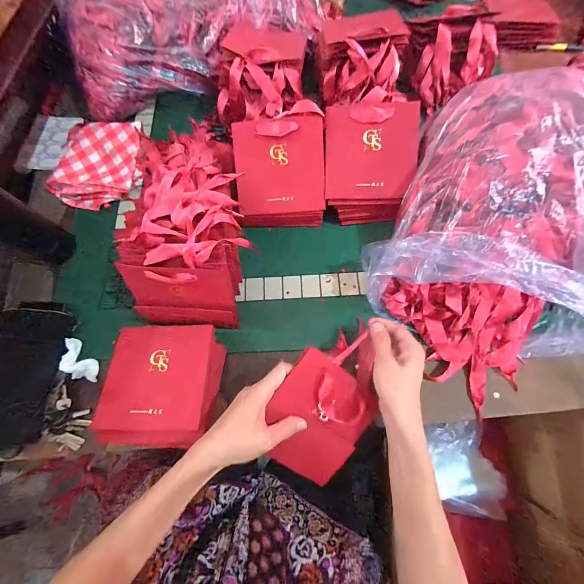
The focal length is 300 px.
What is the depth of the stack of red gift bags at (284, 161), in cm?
48.3
